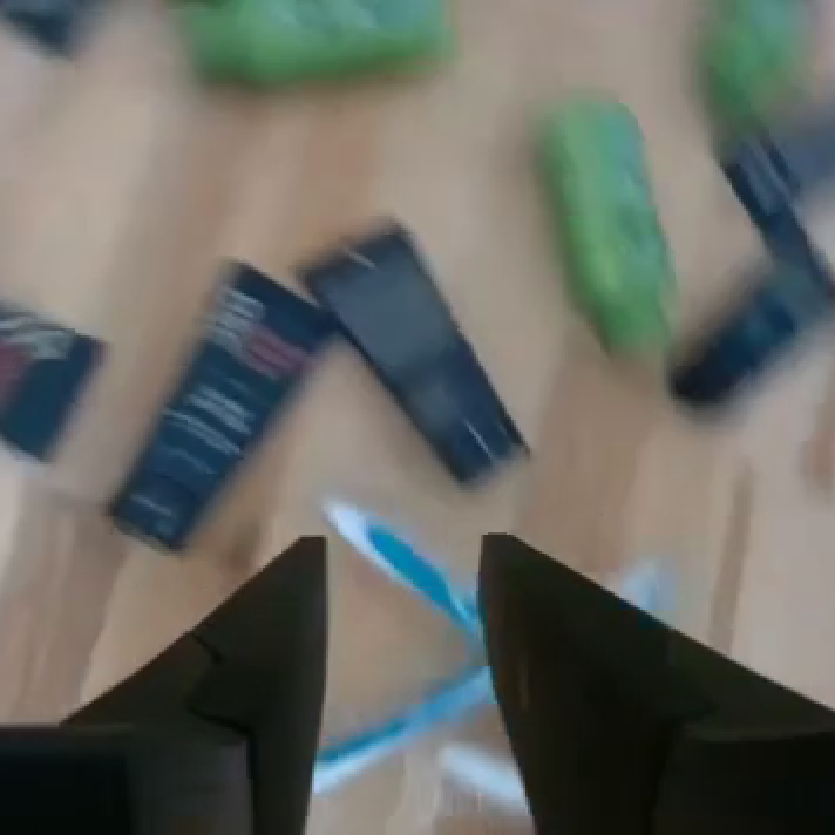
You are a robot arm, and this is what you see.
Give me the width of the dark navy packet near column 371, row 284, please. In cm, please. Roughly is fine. roughly 4 centimetres
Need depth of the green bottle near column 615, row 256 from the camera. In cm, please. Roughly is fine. roughly 30 centimetres
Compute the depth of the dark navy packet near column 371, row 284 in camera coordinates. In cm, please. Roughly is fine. roughly 29 centimetres
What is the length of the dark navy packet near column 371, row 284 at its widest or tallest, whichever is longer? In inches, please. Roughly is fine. roughly 4 inches
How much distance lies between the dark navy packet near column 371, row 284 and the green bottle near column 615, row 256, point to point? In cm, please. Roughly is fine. roughly 10 centimetres
